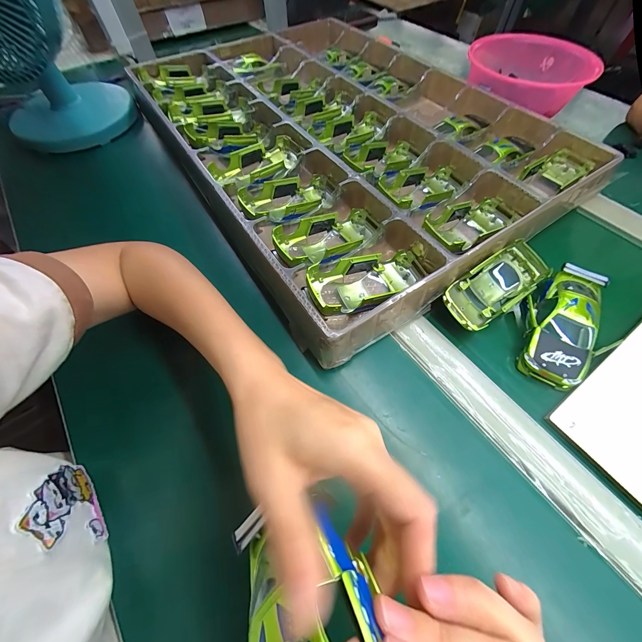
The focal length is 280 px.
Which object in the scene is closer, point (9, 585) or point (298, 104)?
point (9, 585)

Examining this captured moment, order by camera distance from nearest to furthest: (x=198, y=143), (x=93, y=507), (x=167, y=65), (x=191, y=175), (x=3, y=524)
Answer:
1. (x=3, y=524)
2. (x=93, y=507)
3. (x=198, y=143)
4. (x=191, y=175)
5. (x=167, y=65)

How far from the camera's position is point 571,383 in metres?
0.254

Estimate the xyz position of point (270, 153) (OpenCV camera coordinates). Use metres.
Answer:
(-0.073, -0.244, 0.403)

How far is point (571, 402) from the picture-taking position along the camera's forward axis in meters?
0.250

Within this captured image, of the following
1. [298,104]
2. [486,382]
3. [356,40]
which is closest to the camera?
[486,382]

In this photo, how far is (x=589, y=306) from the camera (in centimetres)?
26.5

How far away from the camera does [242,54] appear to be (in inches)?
21.34

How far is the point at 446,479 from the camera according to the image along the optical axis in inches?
9.14

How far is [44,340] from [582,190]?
1.822ft

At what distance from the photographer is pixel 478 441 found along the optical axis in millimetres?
235

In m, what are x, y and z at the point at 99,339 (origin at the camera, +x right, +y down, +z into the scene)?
(-0.216, 0.018, 0.268)

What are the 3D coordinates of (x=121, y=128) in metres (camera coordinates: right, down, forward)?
(-0.324, -0.313, 0.448)

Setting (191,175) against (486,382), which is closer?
(486,382)

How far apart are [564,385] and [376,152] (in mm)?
361

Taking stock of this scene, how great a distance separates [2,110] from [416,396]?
0.880 meters

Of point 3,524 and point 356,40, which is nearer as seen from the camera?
point 3,524

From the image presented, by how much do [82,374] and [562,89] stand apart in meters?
0.736

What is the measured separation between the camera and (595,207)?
381 mm

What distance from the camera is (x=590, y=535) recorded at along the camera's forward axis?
8.03 inches

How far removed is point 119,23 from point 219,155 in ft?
1.193

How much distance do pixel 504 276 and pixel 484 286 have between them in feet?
0.115

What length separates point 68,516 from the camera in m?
0.176
